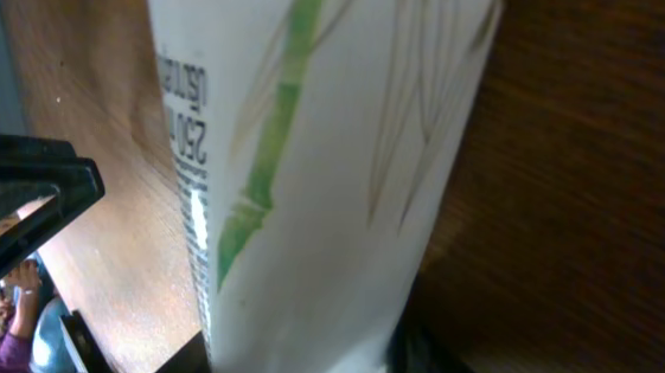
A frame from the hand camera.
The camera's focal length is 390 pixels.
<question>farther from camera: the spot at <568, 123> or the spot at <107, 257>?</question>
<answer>the spot at <107, 257></answer>
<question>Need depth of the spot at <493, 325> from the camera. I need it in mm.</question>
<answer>82 mm</answer>
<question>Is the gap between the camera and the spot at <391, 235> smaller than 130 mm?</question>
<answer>yes</answer>
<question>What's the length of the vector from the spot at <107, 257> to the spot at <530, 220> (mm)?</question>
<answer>310 mm</answer>
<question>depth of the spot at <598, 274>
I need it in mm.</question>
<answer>66 mm</answer>
